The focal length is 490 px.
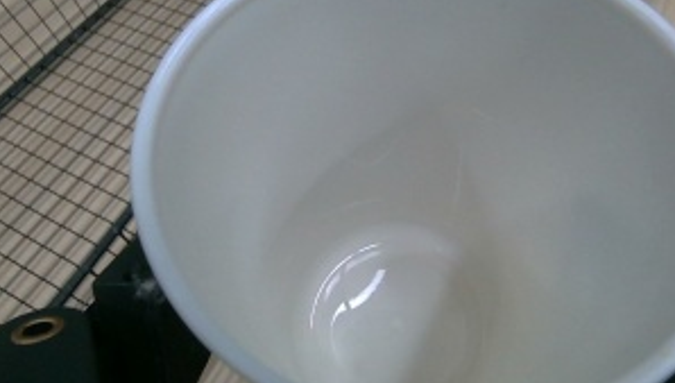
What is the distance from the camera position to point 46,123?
307 millimetres

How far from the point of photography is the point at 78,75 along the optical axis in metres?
0.325

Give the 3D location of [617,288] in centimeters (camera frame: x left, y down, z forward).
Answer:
(-3.7, 1.3, 6.3)

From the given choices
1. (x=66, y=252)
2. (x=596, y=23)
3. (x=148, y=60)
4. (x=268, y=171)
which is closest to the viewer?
(x=596, y=23)

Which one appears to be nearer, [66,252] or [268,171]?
[268,171]

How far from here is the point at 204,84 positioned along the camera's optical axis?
0.062 m

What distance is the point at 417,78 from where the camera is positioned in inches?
3.20

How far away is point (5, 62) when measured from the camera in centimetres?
33.9

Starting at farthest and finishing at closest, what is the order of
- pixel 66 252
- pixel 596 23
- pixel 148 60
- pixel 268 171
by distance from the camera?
pixel 148 60
pixel 66 252
pixel 268 171
pixel 596 23

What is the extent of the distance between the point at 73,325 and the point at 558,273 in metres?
0.073

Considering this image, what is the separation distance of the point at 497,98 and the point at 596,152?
0.018m

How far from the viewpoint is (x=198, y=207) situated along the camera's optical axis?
0.064 metres

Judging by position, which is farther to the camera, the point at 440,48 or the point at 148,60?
the point at 148,60

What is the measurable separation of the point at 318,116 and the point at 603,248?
0.049 meters

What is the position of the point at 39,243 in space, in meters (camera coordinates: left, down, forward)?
(0.155, 0.027, 0.263)

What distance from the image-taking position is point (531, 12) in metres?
0.065

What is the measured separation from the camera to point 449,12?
7.0cm

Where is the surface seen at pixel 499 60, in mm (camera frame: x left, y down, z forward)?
(-25, -20, 73)

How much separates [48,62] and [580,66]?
35.2cm

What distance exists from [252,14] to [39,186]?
0.885 ft

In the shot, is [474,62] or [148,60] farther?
[148,60]

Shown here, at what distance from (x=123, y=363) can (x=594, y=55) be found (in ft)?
0.252

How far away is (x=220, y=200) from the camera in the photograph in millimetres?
70
